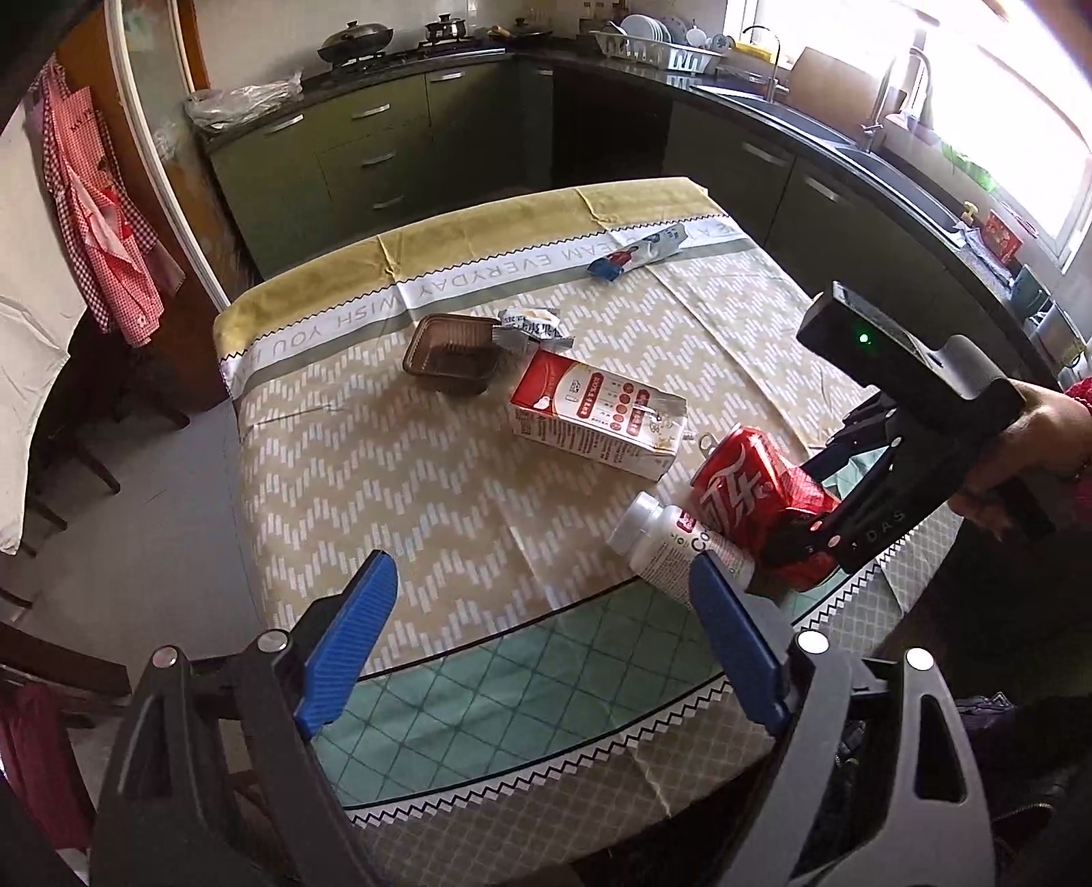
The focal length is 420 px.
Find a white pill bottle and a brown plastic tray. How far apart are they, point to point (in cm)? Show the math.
White pill bottle: at (657, 537), depth ≈ 22.0 cm
Brown plastic tray: at (452, 355), depth ≈ 33.7 cm
Offset across the image ≈ 18.5 cm
Depth offset = 33.7 - 22.0 = 11.7 cm
Distance = √(offset across the image² + depth offset²) = √(18.5² + 11.7²) = 21.9 cm
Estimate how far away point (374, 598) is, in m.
0.10
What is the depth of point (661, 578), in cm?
22.3
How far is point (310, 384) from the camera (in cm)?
32.6
